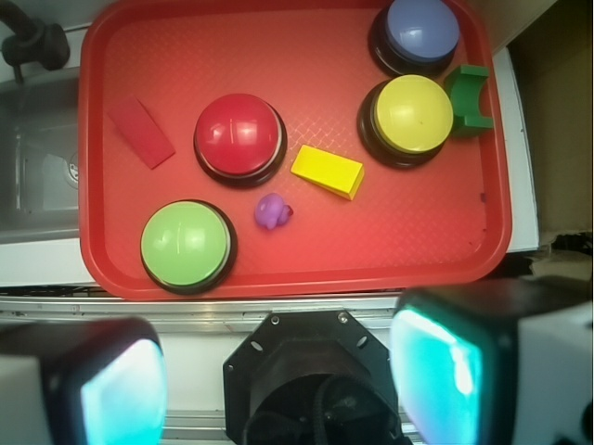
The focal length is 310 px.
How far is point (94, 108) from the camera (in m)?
0.287
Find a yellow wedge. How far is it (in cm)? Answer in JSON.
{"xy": [326, 171], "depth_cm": 28.1}
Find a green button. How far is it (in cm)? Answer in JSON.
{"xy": [184, 244], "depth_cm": 24.7}
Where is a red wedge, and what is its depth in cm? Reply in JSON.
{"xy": [141, 133], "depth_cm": 29.0}
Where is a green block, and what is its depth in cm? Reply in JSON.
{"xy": [468, 97], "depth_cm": 29.1}
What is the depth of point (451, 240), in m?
0.298
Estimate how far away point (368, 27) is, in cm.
30.7
